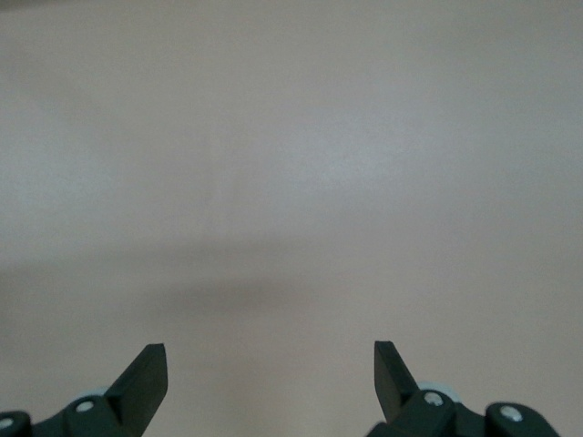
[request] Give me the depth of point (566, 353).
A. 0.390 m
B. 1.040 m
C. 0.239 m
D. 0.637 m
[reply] D
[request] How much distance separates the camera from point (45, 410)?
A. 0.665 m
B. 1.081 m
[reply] A
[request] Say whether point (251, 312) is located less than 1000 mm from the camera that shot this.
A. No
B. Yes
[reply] B
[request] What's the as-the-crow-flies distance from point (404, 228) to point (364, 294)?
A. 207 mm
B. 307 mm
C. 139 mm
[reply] C
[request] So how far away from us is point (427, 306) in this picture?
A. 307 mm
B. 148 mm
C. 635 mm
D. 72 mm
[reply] C
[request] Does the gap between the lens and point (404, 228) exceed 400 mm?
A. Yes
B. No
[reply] A
